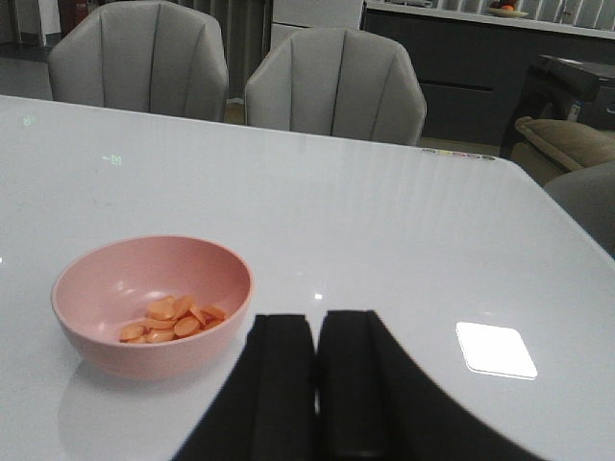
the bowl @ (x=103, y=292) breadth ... 130 millimeters
